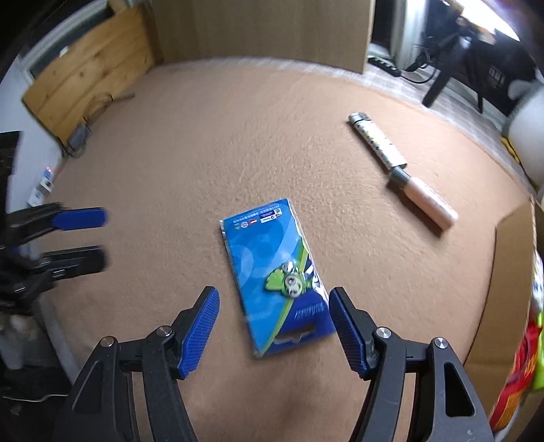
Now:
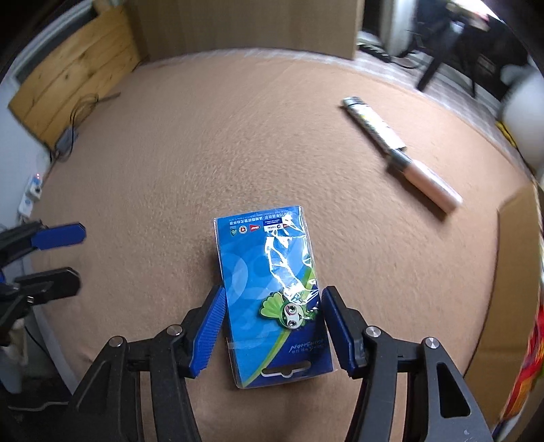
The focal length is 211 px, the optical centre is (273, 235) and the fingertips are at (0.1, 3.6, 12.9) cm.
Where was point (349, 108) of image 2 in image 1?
[355, 124]
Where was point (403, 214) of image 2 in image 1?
[400, 229]
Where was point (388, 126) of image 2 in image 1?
[391, 143]
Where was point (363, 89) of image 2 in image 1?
[370, 104]
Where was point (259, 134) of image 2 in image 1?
[269, 147]
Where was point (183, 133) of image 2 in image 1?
[194, 138]
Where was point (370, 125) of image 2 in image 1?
[374, 142]
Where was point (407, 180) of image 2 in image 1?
[406, 197]
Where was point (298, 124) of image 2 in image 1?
[306, 138]
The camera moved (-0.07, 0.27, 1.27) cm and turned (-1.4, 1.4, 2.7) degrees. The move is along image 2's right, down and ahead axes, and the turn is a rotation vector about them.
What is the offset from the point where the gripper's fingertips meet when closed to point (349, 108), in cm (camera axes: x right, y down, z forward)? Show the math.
In image 1: (355, 124)
Lens distortion: too large to triangulate
Estimated depth ≈ 17.6 cm
Right of the camera ≈ 7.8 cm
Down from the camera ≈ -13.1 cm
Offset = (right, down, depth) - fingertips = (7.8, -13.1, 17.6) - (0.1, 3.6, 12.9) = (7.7, -16.7, 4.7) cm
Would the fingertips close on that exact spot? no
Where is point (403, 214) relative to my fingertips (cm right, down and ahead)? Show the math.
In image 1: (400, 229)
Lens distortion: too large to triangulate
Estimated depth ≈ 14.1 cm
Right of the camera ≈ 10.2 cm
Down from the camera ≈ -1.7 cm
Offset = (right, down, depth) - fingertips = (10.2, -1.7, 14.1) - (0.1, 3.6, 12.9) = (10.1, -5.3, 1.2) cm
Would the fingertips close on that exact spot? no
